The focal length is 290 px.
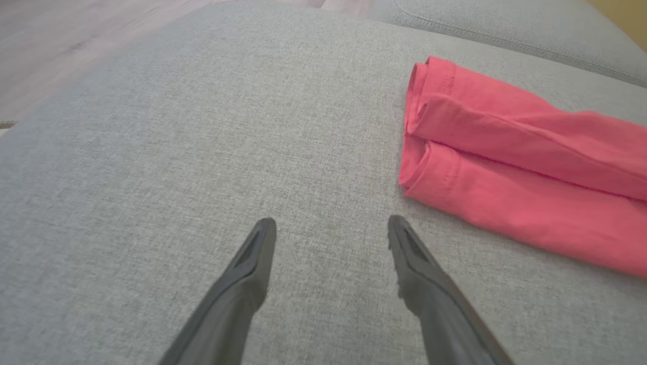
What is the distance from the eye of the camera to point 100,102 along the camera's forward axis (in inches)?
7.55

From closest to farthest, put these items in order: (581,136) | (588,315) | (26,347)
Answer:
(26,347), (588,315), (581,136)

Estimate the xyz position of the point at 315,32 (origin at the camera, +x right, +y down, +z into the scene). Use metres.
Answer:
(-0.008, -0.146, 0.286)

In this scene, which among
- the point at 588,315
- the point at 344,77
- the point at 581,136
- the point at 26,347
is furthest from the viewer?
the point at 344,77

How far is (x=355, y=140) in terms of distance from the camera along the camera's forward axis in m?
0.18

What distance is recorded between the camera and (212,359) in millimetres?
60

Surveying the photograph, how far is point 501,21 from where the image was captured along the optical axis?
1.609ft

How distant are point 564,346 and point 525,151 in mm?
96

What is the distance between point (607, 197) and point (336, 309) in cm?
16.5

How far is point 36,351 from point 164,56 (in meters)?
0.22

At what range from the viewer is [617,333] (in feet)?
0.37

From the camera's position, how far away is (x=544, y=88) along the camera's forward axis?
251 mm

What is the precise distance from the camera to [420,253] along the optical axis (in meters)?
0.08

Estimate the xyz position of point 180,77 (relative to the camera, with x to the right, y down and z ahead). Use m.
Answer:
(-0.105, -0.076, 0.214)

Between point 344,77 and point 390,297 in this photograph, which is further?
point 344,77

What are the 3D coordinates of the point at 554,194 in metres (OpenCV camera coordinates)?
(0.126, 0.006, 0.150)

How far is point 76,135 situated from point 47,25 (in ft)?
4.38

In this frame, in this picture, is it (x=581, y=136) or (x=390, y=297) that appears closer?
(x=390, y=297)

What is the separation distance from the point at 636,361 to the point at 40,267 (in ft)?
0.86

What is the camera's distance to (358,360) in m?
0.10

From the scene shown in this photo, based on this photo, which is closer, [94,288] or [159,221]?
[94,288]

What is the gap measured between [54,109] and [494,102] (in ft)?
0.94

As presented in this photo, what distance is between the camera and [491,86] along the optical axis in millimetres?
185
